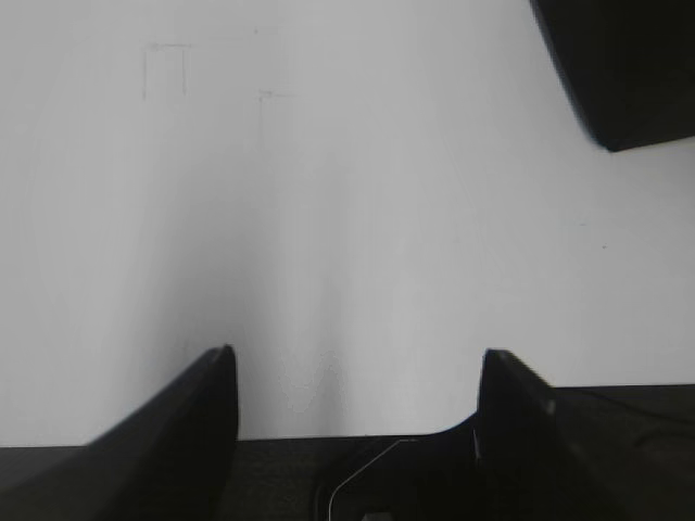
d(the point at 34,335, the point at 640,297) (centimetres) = 36.2
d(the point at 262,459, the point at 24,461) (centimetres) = 13.4
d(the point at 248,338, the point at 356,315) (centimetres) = 6.6
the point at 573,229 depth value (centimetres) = 33.7
